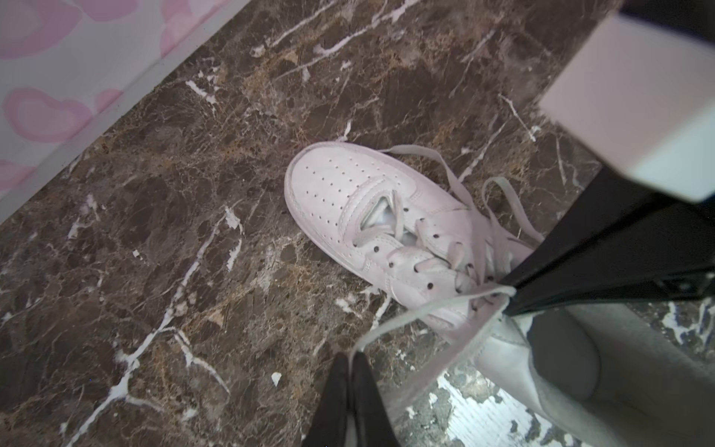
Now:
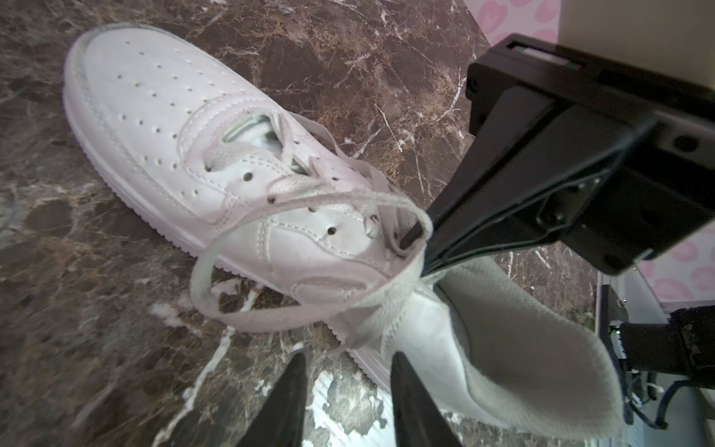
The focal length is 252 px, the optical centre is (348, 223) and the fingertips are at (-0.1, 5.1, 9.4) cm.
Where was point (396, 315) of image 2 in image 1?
[479, 349]
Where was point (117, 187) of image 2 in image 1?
[312, 239]
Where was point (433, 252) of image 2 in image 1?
[519, 304]
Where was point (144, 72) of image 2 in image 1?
[317, 186]
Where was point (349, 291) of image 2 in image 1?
[444, 325]
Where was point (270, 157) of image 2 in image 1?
[387, 235]
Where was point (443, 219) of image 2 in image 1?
[528, 281]
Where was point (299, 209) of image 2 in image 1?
[408, 270]
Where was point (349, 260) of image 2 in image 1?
[442, 307]
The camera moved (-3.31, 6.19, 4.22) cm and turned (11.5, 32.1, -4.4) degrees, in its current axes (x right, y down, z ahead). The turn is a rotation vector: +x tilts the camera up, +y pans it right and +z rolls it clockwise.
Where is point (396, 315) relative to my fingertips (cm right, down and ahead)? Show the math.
In image 1: (479, 349)
Lens distortion: small, but non-square pixels can throw off triangulation
Estimated depth ≈ 9.4 cm
Right of the camera ≈ 1.8 cm
Down from the camera ≈ 3.2 cm
From the fingertips = (right, down, depth) − fingertips = (1.8, 3.2, 9.4) − (-0.1, 5.1, 9.4) = (1.9, -1.9, 0.0) cm
Between the fingers? maybe
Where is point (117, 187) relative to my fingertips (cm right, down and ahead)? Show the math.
In image 1: (312, 239)
Lens distortion: small
Corrected for the turn = (312, 239) rotated by (-11.5, -32.1, 4.4) degrees = (125, 295)
Parallax in y = 295 − 187 = 108 px
Pixels from centre = 295 − 223 = 72 px
Depth = (focal length × move down − pixels from centre × move ahead) ÷ parallax = (252 × 6.19 − 72 × 4.22) ÷ 108 = (1559.88 − 303.84) ÷ 108 = 1256.04 ÷ 108 = 11.6 cm
Right of the camera = (x − centre x) × depth ÷ focal length = (117 − 348) × 11.6 ÷ 252 = -10.6 cm
Down from the camera = (y − centre y) × depth ÷ focal length = (187 − 223) × 11.6 ÷ 252 = -1.7 cm
From the fingertips = (right, down, depth) − fingertips = (-10.6, -1.7, 11.6) − (-0.1, 5.1, 9.4) = (-10.5, -6.8, 2.2) cm
Between the fingers? no
